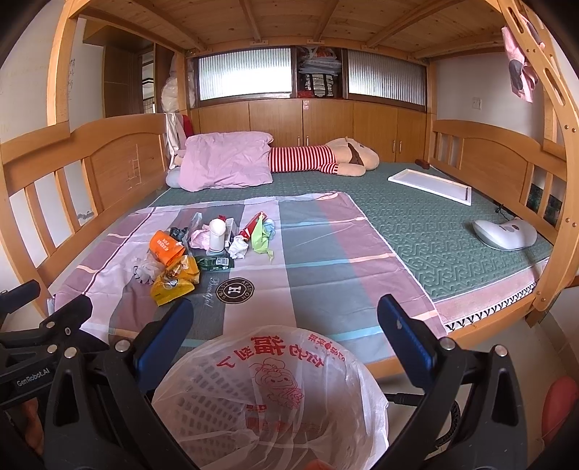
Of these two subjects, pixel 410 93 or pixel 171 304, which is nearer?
pixel 171 304

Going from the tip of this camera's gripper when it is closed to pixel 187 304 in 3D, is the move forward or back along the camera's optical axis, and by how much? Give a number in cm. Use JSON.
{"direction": "back", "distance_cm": 2.5}

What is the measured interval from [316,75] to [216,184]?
1.249 metres

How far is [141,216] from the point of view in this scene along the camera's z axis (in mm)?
799

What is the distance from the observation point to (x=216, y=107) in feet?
4.574

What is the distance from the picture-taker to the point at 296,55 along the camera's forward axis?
1274 mm

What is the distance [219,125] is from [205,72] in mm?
493

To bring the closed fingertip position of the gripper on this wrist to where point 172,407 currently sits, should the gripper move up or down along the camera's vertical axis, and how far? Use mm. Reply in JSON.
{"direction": "down", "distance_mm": 200}

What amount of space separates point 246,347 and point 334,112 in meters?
1.620

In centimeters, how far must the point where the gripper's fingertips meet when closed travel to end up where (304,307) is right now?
30.0

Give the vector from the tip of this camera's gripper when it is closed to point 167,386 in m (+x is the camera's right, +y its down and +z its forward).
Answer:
(-0.164, 0.170, 0.088)

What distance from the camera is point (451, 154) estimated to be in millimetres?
1257

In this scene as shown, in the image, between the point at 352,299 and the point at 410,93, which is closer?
the point at 352,299

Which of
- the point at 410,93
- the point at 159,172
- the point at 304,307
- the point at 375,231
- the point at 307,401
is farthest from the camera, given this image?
the point at 410,93

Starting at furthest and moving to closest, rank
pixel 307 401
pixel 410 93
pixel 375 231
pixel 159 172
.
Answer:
pixel 410 93 → pixel 159 172 → pixel 375 231 → pixel 307 401

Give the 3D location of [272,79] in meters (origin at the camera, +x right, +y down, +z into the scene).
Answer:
(-0.107, -1.155, 1.370)

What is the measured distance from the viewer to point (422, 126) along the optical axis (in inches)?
57.60

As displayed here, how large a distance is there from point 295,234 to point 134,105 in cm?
302.2

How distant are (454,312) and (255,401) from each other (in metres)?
0.446

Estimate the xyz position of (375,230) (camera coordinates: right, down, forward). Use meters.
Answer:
(0.273, -0.011, 0.651)

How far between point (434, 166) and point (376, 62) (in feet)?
3.198

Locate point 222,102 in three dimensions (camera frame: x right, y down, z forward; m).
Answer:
(-0.491, -1.000, 1.429)

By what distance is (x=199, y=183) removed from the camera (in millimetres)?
1041

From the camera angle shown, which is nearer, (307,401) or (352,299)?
(307,401)

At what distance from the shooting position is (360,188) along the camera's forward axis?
1022mm

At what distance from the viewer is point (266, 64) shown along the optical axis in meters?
1.304

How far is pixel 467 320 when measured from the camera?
0.337 m
